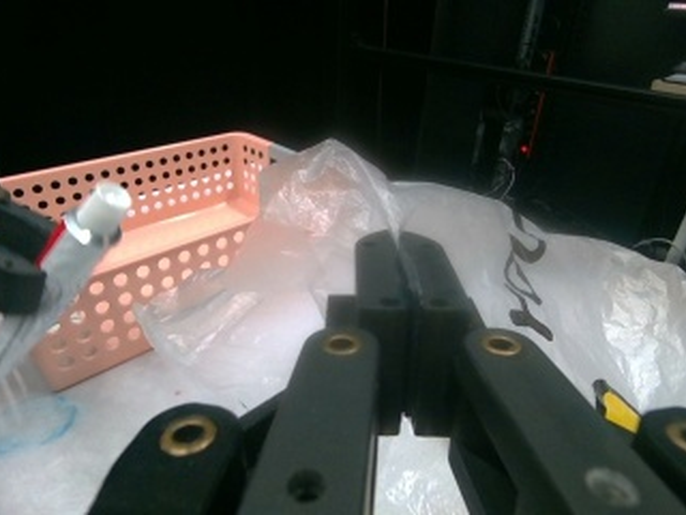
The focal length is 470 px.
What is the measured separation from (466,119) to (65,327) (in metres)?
1.53

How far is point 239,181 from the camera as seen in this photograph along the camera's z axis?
564 millimetres

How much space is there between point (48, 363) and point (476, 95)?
61.69 inches

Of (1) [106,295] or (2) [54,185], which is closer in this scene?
(1) [106,295]

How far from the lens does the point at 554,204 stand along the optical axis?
1.85m

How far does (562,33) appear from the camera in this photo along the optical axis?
1.75 m

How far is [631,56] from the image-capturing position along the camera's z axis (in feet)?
5.37

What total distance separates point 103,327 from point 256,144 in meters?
0.28

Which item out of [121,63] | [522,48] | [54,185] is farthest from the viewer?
[522,48]

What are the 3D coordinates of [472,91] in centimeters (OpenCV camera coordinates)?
(44.1, -56.3, 156.3)

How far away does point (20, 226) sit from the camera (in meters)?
0.20

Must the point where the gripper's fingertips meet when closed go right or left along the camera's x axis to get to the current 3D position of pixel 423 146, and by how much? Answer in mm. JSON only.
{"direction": "right", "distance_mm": 264}

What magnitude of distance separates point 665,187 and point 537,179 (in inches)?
20.98

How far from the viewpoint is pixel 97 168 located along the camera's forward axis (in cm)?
45.1

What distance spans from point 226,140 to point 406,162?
1.15 m

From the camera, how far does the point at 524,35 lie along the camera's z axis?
70.12 inches

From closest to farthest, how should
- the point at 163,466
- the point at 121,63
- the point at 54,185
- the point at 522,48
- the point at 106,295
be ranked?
the point at 163,466
the point at 106,295
the point at 54,185
the point at 121,63
the point at 522,48

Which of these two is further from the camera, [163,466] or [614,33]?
[614,33]

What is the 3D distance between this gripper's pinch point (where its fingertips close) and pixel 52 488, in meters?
0.25

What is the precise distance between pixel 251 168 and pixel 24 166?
74.9 centimetres

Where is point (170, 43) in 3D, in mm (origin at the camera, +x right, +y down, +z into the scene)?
(-436, -541, 1187)

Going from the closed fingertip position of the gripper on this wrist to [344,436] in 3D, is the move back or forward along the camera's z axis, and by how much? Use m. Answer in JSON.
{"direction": "back", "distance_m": 0.057}

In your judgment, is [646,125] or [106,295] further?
[646,125]

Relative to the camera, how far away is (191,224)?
520mm

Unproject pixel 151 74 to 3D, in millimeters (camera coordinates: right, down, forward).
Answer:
(-479, -459, 1175)

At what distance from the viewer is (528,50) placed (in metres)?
1.80

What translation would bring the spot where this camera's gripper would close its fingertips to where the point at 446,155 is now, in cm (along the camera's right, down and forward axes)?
(35.6, -36.8, 152.0)
